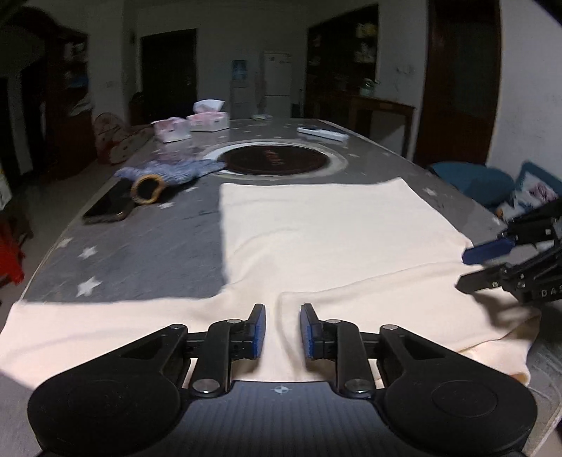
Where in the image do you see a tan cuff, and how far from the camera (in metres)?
(136, 191), 0.315 metres

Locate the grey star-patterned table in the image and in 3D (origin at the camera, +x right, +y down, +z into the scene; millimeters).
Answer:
(141, 253), at (-144, 6, 238)

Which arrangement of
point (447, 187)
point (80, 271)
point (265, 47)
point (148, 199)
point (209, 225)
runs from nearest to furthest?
1. point (80, 271)
2. point (209, 225)
3. point (148, 199)
4. point (447, 187)
5. point (265, 47)

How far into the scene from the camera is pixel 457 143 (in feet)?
5.833

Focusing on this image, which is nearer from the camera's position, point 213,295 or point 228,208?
point 213,295

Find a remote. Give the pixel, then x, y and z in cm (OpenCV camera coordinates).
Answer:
[323, 133], at (11.9, -33.1, 70.0)

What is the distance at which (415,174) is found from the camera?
1.597 feet

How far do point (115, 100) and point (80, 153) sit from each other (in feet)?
3.159

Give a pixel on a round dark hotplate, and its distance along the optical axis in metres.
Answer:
(274, 163), 0.489 metres

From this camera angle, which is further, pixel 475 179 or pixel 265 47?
pixel 265 47

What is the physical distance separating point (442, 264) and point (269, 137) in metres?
0.599

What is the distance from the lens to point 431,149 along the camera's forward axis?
2086 mm

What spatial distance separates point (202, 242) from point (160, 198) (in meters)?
0.146

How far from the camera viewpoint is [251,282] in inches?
7.73

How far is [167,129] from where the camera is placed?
648mm

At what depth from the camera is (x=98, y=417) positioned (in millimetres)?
39

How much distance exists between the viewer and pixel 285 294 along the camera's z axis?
0.610 feet

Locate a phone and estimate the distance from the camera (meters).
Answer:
(109, 207), 0.304 meters

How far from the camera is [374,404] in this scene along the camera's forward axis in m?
0.055

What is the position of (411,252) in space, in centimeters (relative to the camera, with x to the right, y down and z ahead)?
(13.1, 0.5, 24.4)

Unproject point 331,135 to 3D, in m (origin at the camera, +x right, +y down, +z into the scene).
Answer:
(0.138, -0.318, 0.688)

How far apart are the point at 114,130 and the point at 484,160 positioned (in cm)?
446.1
